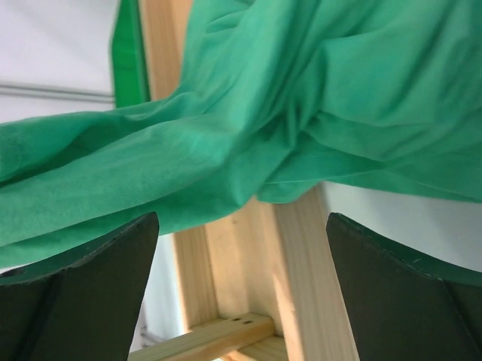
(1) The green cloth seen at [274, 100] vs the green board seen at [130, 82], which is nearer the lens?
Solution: Looks like the green cloth.
